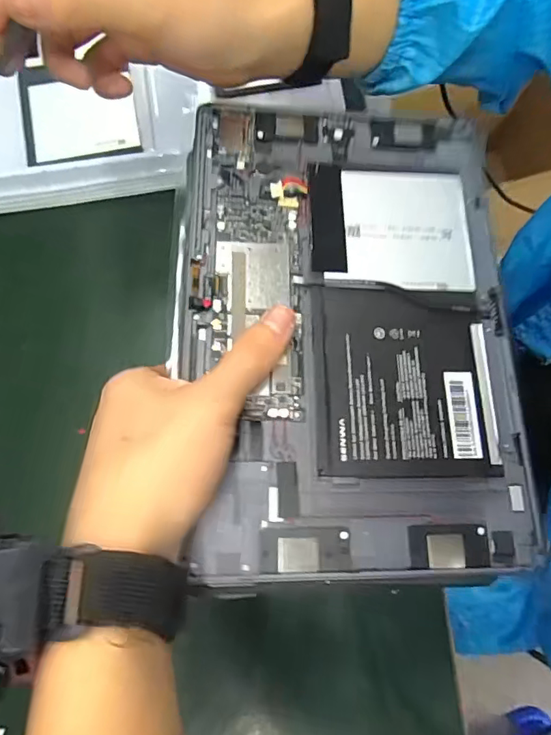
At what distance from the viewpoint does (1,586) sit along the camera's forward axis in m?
0.154

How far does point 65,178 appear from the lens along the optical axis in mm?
396

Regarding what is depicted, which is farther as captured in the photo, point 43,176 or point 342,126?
point 43,176

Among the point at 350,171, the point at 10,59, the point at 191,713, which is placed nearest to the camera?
the point at 10,59

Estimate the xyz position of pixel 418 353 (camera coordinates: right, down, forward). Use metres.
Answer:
(0.074, -0.008, 0.253)

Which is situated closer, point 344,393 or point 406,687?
point 344,393

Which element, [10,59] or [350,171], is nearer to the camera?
[10,59]

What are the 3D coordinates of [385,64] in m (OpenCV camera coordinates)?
(0.070, -0.193, 0.306)

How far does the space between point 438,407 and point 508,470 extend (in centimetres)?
4.5

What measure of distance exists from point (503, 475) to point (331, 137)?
0.211m

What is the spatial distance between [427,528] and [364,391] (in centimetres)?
7.0

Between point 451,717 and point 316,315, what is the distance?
0.292 m

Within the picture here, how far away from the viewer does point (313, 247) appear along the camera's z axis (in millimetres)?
262

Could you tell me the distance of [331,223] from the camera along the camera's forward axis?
26.7 centimetres

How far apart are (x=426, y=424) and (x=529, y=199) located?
2.722 feet

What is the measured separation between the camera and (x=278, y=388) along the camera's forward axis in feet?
0.801

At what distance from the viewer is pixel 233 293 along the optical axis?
0.257 meters

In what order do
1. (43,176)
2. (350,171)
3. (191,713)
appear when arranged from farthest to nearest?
(43,176) > (191,713) > (350,171)

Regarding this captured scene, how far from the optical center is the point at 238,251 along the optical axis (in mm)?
261

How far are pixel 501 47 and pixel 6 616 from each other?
1.262 feet

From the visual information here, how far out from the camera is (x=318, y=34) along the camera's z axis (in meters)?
0.275

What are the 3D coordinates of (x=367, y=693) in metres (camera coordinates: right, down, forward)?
(0.065, 0.226, 0.352)

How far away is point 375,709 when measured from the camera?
0.347 metres
